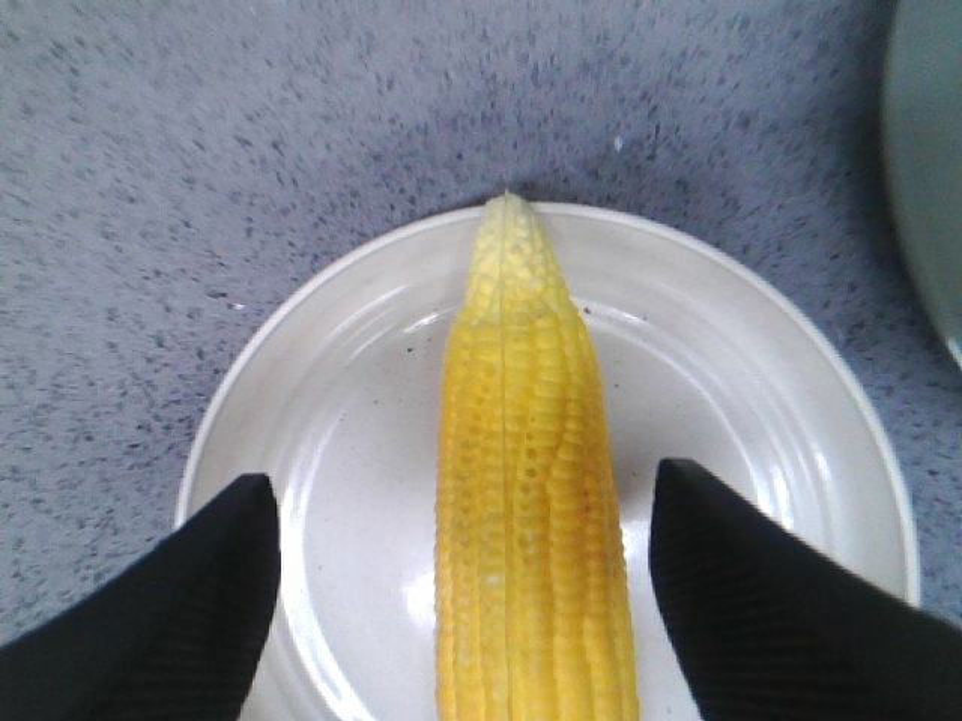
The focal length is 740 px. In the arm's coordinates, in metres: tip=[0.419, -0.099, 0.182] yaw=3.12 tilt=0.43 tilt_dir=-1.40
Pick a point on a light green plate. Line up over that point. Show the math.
Light green plate: at (923, 74)
Going straight down, the gripper lands at: (481, 462)
Gap right in the image ≈ 0.107 m
Gap up in the image ≈ 0.095 m
Image right, in the arm's axes = (cos(yaw), sin(yaw)) = (cos(3.12), sin(3.12)) = (-1.000, 0.022)
Image up, in the arm's axes = (-sin(yaw), cos(yaw)) = (-0.022, -1.000)
Move = gap right × image right + gap up × image up = 0.107 × (-1.000, 0.022) + 0.095 × (-0.022, -1.000) = (-0.109, -0.093) m
New position = tip + move = (0.419, -0.099) + (-0.109, -0.093) = (0.310, -0.192) m
Length of the move = √((-0.109)² + (-0.093)²) = 0.143 m
Lined up to begin with (within 0.02 m)? 0.143 ≥ 0.02, so no
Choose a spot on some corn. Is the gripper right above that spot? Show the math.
Corn: at (535, 645)
Going straight down, the gripper lands at: (481, 462)
Gap right in the image ≈ 0.014 m
Gap up in the image ≈ -0.043 m
Image right, in the arm's axes = (cos(yaw), sin(yaw)) = (cos(3.12), sin(3.12)) = (-1.000, 0.022)
Image up, in the arm's axes = (-sin(yaw), cos(yaw)) = (-0.022, -1.000)
Move = gap right × image right + gap up × image up = 0.014 × (-1.000, 0.022) + (-0.043) × (-0.022, -1.000) = (-0.013, 0.043) m
New position = tip + move = (0.419, -0.099) + (-0.013, 0.043) = (0.406, -0.056) m
Length of the move = √((-0.013)² + 0.043²) = 0.045 m
Lined up (within 0.02 m)? 0.045 ≥ 0.02, so no
